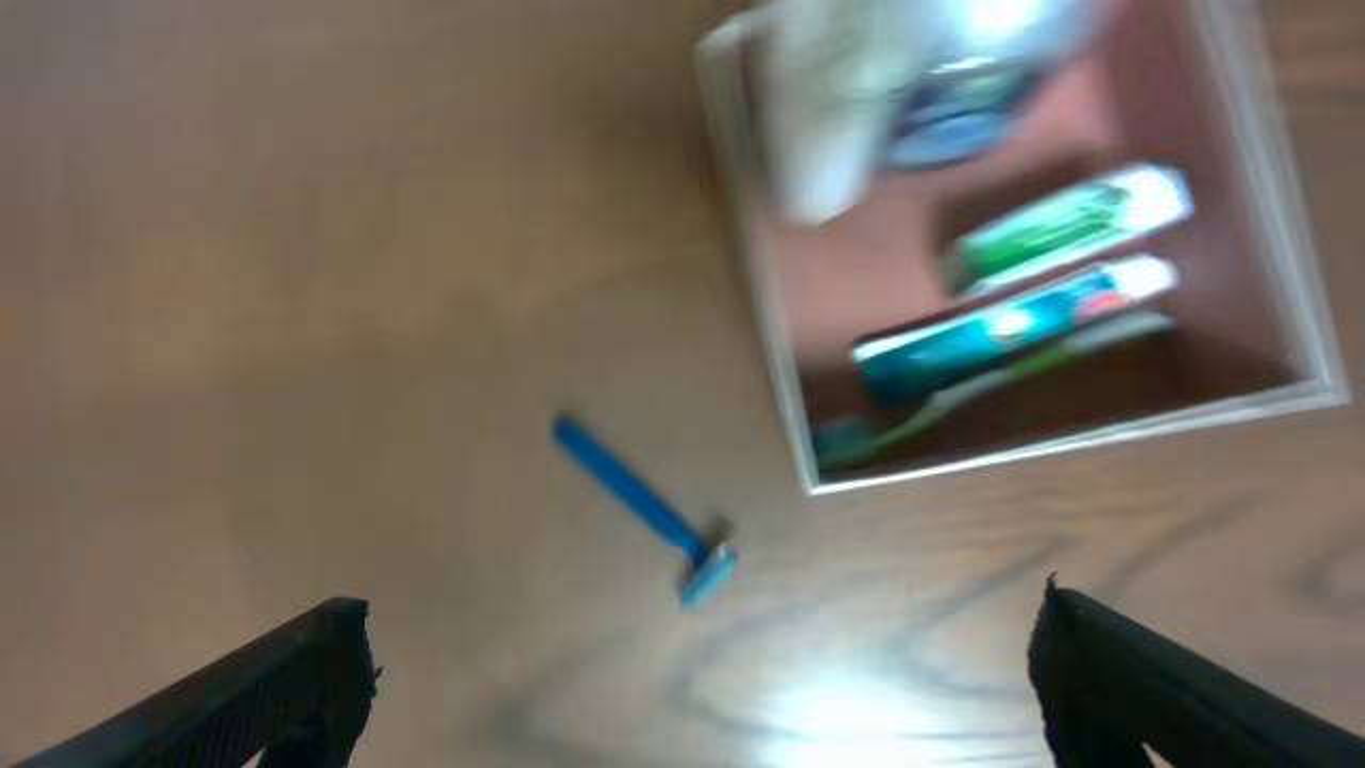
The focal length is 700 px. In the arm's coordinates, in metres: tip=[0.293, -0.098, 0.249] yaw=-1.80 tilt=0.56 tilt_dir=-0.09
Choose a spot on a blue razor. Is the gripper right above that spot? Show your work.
Blue razor: at (713, 557)
Spot straight below the gripper: (730, 502)
Offset right in the image ≈ -0.009 m
Offset up in the image ≈ -0.028 m
Image right, in the arm's axes = (cos(yaw), sin(yaw)) = (cos(-1.80), sin(-1.80)) = (-0.227, -0.974)
Image up, in the arm's axes = (-sin(yaw), cos(yaw)) = (0.974, -0.227)
Move = offset right * image right + offset up * image up = -0.009 * (-0.227, -0.974) + (-0.028) * (0.974, -0.227) = (-0.025, 0.015) m
Goal = tip + move = (0.293, -0.098) + (-0.025, 0.015) = (0.268, -0.083) m
Length of the move = sqrt((-0.025)^2 + 0.015^2) = 0.029 m
Lined up (within 0.02 m)? 0.029 >= 0.02, so no
